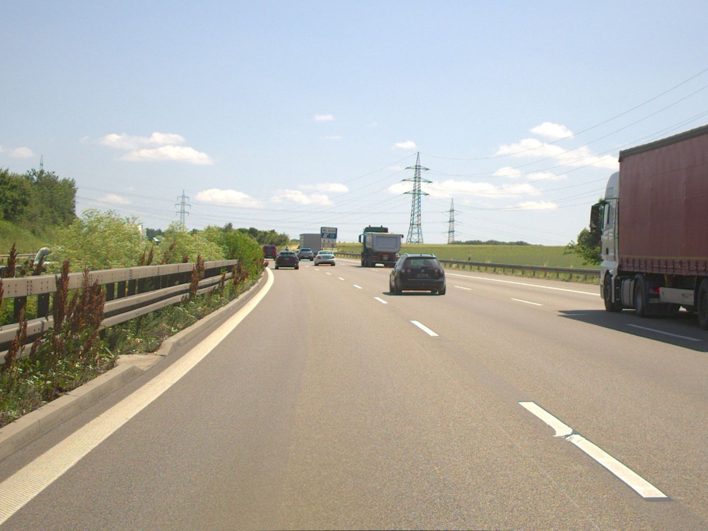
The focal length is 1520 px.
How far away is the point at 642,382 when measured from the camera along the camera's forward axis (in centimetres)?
1842

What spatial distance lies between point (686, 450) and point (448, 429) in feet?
7.46

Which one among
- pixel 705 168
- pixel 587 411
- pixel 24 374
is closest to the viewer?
pixel 24 374

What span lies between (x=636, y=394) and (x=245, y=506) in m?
8.61

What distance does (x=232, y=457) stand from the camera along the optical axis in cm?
1141

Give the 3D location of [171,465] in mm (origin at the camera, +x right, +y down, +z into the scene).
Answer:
(-1318, 1431, 10938)

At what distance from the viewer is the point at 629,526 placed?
339 inches

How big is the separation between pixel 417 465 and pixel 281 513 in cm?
235

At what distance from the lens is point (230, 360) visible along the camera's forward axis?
21578 mm

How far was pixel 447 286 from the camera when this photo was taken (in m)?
51.5

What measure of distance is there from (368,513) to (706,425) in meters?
5.72

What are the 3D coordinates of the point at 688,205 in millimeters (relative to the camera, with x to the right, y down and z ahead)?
(7093, -1263, 32063)

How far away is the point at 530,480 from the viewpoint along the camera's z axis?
409 inches

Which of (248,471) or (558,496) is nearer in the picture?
(558,496)

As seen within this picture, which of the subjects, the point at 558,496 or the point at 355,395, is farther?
the point at 355,395

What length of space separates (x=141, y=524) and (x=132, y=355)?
9.62 meters

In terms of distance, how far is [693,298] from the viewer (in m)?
31.7

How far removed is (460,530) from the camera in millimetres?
8424

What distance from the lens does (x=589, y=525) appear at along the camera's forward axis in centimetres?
865

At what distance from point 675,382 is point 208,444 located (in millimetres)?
7959

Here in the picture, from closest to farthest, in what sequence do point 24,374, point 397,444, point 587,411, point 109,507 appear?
point 109,507 < point 397,444 < point 24,374 < point 587,411

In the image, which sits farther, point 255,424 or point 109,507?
point 255,424

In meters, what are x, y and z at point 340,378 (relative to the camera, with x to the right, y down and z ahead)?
(-0.17, 1.40, 18.98)
